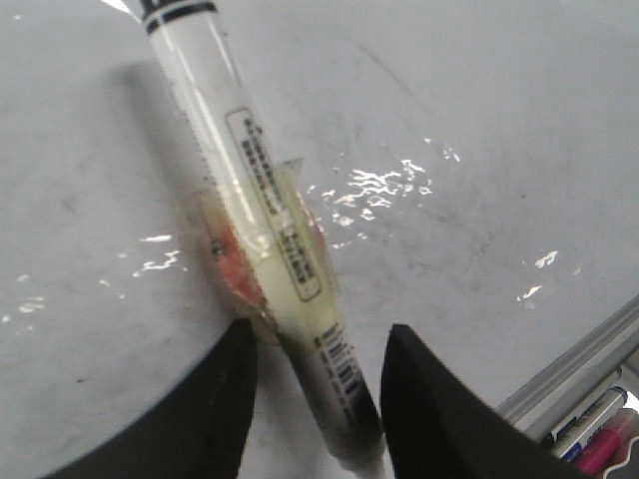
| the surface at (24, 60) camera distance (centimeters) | 11 |
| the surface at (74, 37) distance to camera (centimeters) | 11 |
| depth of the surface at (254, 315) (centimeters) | 13 |
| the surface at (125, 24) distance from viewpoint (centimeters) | 12 |
